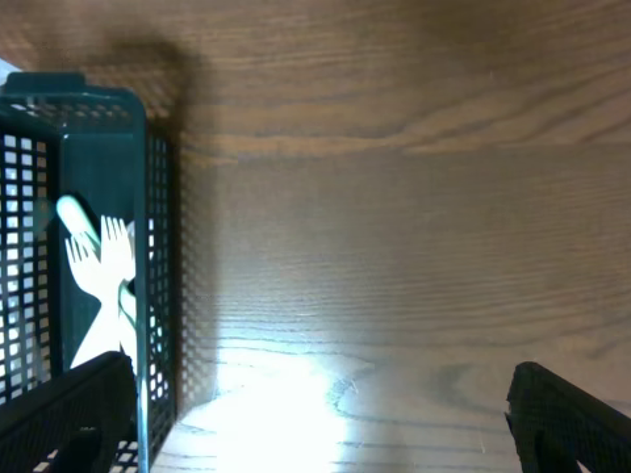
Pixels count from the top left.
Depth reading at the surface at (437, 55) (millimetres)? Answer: approximately 348 millimeters
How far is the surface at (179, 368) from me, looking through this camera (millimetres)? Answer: approximately 376 millimeters
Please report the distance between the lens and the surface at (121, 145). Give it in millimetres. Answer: approximately 366 millimeters
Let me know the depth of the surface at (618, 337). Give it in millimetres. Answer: approximately 349 millimeters
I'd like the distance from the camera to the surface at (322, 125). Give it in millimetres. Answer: approximately 357 millimeters
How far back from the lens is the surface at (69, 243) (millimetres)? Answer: approximately 361 millimeters
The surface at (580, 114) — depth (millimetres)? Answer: approximately 342 millimeters
